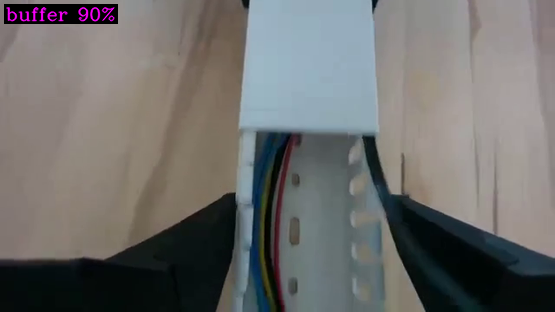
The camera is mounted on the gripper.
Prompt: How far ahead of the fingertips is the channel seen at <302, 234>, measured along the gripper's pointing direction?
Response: 0.7 in.

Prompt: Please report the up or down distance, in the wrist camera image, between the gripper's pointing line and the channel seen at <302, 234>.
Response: 0.9 in down.

